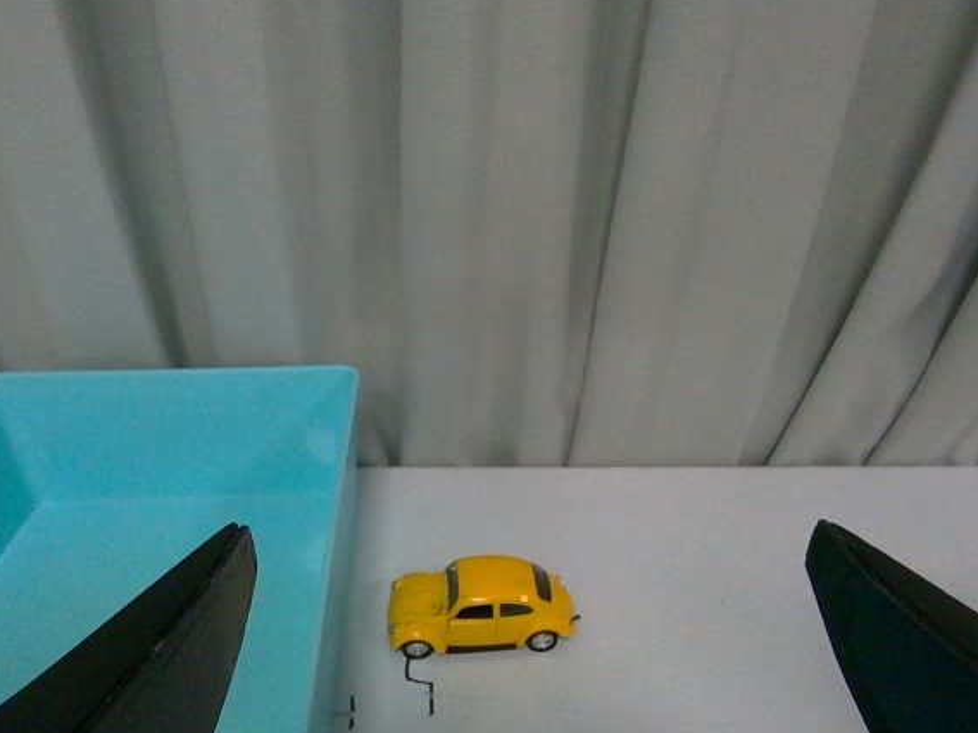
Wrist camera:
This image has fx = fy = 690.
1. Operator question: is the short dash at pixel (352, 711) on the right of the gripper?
No.
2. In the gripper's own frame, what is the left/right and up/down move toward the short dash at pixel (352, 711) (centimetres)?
left by 6.4 and down by 25.6
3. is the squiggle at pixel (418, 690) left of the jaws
Yes.
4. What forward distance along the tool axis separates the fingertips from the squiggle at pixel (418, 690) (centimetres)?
15.9
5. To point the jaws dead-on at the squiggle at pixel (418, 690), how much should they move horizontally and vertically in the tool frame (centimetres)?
left by 3.0 and down by 25.7
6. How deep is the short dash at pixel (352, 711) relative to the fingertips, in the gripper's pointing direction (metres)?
0.146
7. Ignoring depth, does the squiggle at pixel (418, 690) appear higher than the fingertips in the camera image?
No.
